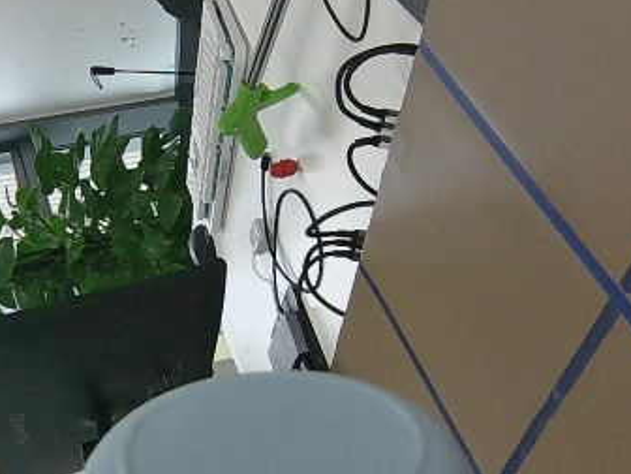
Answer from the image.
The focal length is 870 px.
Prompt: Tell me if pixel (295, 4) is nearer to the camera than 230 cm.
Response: yes

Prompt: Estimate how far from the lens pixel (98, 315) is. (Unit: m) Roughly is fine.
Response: Depth: 0.98 m.

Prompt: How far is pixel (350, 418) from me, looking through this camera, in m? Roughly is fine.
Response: 0.14 m.

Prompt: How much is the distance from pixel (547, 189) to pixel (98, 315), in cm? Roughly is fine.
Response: It comes to 60 cm.

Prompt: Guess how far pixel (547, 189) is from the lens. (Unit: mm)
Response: That's 534 mm.

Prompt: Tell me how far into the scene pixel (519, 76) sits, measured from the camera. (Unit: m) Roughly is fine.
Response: Depth: 0.54 m.

